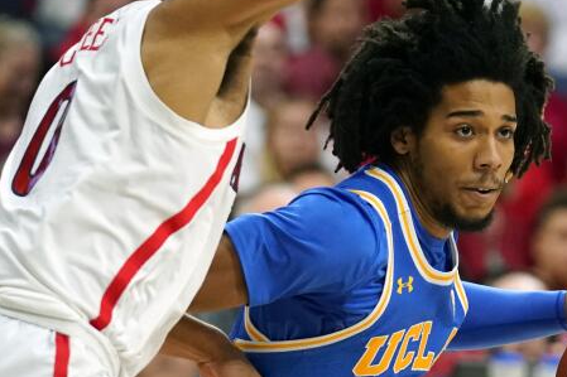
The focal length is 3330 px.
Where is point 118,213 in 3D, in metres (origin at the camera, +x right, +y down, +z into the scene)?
(-0.29, 0.04, 5.83)

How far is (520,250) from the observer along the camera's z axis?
1614 cm

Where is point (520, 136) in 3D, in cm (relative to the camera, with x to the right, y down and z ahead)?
(55, -12, 770)

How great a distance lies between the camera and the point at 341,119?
7670 millimetres

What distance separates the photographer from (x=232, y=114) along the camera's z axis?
6083 millimetres

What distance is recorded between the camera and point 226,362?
693 cm

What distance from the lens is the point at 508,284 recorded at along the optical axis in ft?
42.3

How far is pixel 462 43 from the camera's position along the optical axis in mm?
7389

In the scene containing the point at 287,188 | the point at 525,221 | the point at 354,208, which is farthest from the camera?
the point at 525,221

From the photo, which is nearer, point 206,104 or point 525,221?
point 206,104

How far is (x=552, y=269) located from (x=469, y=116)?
7329 millimetres

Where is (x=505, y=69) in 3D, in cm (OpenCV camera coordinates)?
(49, -26, 741)

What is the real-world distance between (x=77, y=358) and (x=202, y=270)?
0.53m

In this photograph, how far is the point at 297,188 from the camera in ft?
46.8

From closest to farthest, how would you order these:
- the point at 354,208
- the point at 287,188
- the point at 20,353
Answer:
the point at 20,353
the point at 354,208
the point at 287,188

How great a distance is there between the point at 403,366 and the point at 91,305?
4.99ft

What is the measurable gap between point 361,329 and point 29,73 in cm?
862

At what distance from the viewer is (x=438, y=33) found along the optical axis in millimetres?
7471

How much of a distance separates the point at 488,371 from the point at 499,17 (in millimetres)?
4372

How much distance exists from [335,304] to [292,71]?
10392mm

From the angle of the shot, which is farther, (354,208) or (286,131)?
(286,131)

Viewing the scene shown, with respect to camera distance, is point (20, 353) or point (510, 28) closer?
point (20, 353)

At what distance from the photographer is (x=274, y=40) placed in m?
16.6
